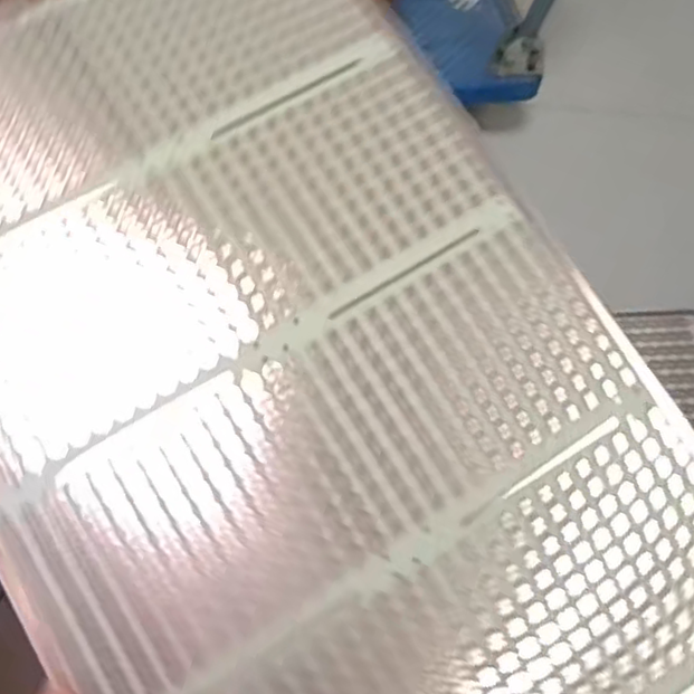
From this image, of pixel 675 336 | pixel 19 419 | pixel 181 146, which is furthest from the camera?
pixel 675 336

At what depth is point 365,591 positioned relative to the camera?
13.91 inches

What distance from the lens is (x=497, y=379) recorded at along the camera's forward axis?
38.6cm

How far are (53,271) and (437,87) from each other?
8.93 inches

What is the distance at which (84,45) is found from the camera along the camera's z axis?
0.374m

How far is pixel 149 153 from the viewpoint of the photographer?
370 millimetres

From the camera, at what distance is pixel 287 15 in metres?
0.406

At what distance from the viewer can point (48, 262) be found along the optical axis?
0.349m

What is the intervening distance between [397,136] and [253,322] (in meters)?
0.129

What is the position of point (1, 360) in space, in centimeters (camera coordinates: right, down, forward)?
(-16.4, 0.6, 33.6)

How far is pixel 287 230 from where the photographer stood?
377 mm

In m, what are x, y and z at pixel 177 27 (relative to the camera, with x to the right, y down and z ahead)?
(-0.093, -0.175, 0.389)

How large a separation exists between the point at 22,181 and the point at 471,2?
1.121 metres

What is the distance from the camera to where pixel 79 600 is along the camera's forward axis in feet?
1.081

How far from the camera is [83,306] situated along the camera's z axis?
0.350 m

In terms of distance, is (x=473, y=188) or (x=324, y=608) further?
(x=473, y=188)

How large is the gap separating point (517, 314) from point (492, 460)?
0.244 ft

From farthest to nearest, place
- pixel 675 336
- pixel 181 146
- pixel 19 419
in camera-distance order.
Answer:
pixel 675 336 → pixel 181 146 → pixel 19 419

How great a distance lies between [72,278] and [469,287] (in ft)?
0.651

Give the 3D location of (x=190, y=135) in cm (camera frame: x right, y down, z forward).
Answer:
(-8.2, -11.1, 37.8)

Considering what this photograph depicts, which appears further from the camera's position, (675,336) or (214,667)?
(675,336)

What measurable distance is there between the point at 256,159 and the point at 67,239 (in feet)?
0.346

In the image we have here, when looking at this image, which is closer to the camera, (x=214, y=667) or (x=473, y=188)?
(x=214, y=667)
